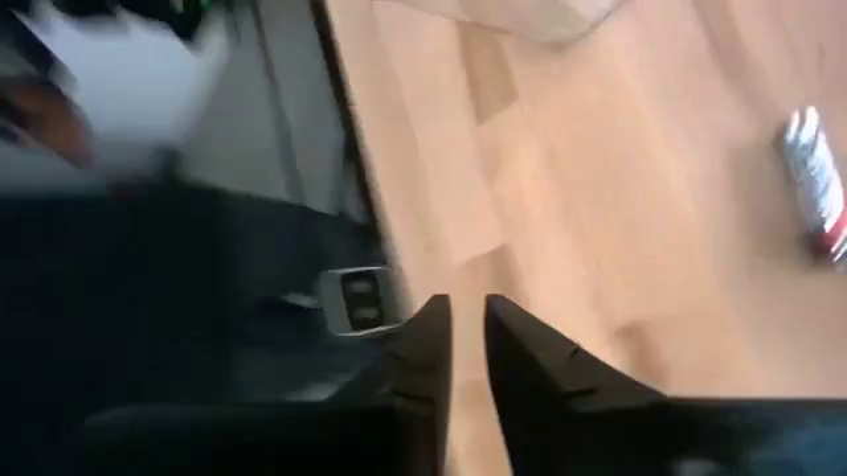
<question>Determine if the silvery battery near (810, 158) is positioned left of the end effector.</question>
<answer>no</answer>
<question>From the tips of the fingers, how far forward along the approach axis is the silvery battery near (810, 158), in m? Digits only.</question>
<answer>0.052</answer>
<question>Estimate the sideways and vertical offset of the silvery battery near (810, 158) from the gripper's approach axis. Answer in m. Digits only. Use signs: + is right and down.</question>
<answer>0.121, -0.030</answer>
